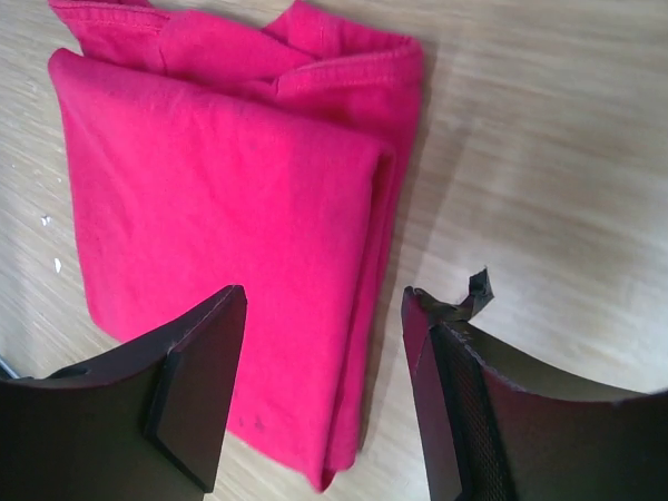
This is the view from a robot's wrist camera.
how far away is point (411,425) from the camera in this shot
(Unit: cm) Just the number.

22.3

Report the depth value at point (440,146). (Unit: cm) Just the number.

17.5

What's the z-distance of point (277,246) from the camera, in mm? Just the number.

199

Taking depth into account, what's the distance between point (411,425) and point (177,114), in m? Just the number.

0.193

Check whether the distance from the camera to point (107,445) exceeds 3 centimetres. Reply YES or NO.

YES

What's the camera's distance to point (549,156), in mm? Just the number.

154

